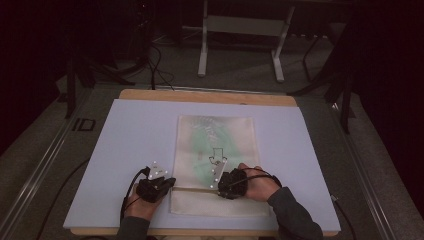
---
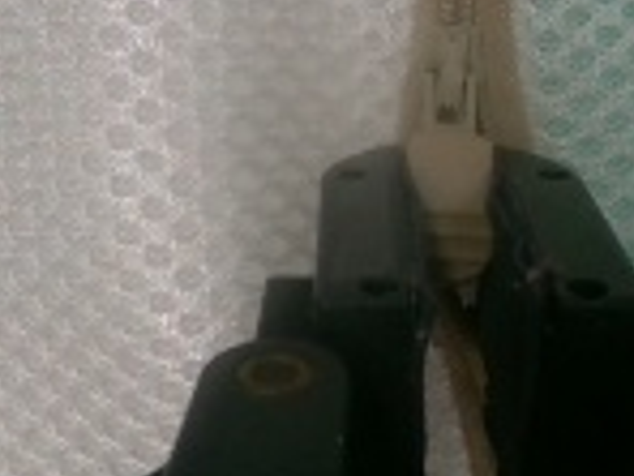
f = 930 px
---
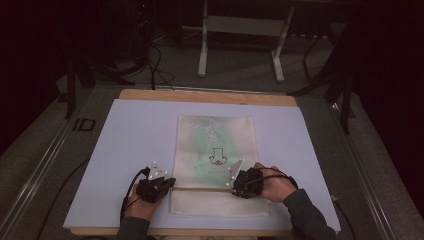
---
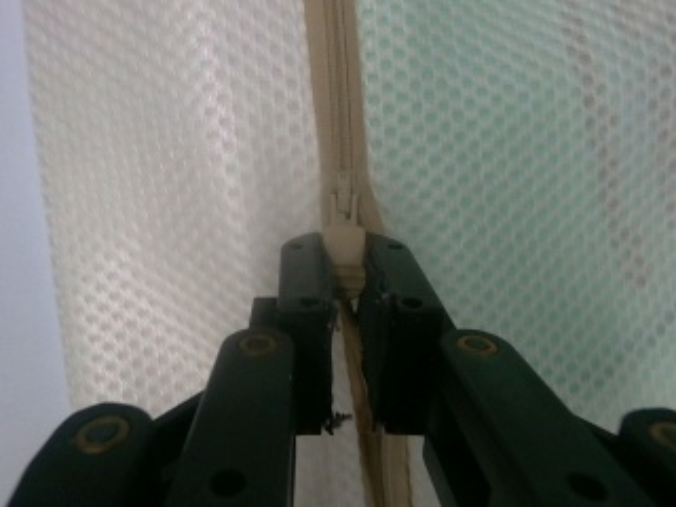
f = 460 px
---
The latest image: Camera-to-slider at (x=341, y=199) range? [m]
0.103
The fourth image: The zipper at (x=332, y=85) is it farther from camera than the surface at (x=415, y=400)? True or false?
true
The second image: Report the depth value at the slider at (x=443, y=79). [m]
0.098
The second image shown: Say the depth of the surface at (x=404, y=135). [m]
0.100
